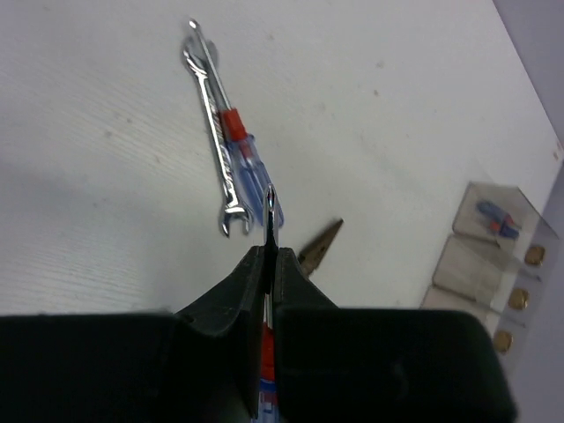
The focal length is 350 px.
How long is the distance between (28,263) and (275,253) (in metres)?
0.162

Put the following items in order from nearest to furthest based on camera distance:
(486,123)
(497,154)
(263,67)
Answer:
(263,67) → (486,123) → (497,154)

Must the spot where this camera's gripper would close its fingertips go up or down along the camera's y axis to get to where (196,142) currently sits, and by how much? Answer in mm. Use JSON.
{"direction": "up", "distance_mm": 70}

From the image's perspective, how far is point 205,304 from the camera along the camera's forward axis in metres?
0.084

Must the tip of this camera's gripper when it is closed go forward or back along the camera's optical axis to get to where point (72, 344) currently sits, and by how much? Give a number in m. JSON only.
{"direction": "back", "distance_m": 0.117}

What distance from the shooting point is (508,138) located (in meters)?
0.543

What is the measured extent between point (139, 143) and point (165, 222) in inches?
2.26

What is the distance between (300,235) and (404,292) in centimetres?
20.7

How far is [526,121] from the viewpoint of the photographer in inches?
22.43

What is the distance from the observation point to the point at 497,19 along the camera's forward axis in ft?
1.488

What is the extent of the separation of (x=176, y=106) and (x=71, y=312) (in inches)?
6.04

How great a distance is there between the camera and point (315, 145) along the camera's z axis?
31.4 cm

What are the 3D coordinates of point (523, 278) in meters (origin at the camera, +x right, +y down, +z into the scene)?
(0.426, 0.111, 0.604)

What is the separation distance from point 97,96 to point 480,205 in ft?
1.537

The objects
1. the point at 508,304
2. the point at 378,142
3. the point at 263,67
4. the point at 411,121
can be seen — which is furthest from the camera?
the point at 508,304

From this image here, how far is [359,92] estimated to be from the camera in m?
0.335

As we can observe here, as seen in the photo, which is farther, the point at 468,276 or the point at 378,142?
the point at 468,276

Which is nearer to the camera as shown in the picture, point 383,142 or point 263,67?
point 263,67

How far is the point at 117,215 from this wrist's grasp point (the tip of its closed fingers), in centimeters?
13.2

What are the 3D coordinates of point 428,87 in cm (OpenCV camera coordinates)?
(16.8, -14.9, 39.6)

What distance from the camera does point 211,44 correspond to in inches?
9.53

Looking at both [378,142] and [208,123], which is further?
[378,142]

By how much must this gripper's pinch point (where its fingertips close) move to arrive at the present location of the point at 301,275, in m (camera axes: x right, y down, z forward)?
(0.011, 0.002, -0.042)

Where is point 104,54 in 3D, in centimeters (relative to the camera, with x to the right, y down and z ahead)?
(-10.8, -9.8, 20.5)

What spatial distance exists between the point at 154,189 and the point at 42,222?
6.8cm

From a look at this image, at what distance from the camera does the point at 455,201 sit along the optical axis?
482 mm

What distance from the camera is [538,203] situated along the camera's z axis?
678 mm
